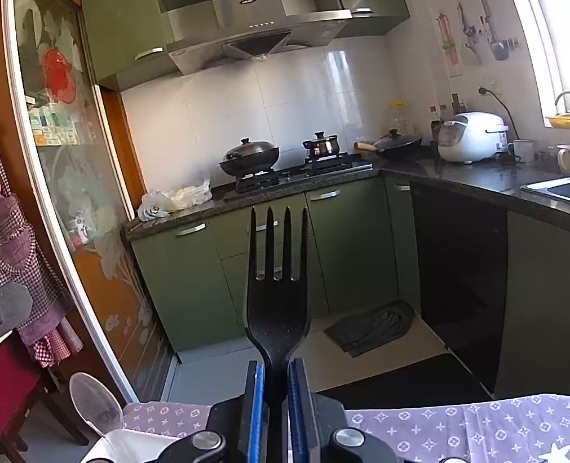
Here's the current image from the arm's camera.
distance between pixel 544,307 and pixel 503,411 (cm): 58.6
pixel 166,382 to pixel 390,40 straight line (cm): 243.2
range to pixel 100,360 (cm): 110.0
